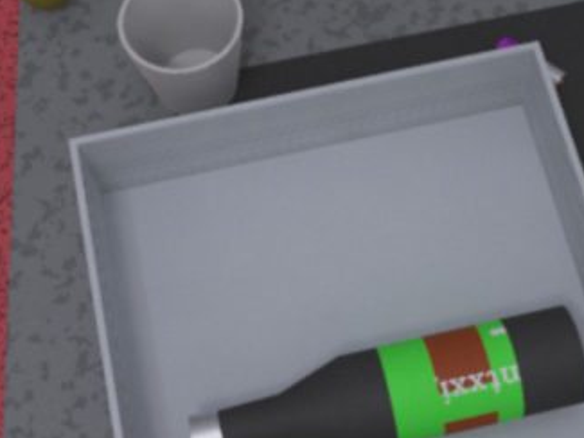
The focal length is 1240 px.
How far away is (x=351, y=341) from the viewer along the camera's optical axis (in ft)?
2.565

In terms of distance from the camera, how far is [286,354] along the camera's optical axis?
0.781m

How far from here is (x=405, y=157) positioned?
83.3 cm

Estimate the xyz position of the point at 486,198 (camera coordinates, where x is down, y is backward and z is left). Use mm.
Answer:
(-14, -817, -128)

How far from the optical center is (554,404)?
2.359ft

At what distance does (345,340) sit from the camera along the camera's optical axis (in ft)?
2.567

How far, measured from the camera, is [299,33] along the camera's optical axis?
883mm

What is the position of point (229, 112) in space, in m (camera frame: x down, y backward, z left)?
(-0.066, -0.774, 0.039)

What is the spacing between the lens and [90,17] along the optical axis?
2.953ft

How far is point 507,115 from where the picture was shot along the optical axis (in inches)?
33.12

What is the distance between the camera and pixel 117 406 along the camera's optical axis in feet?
2.297
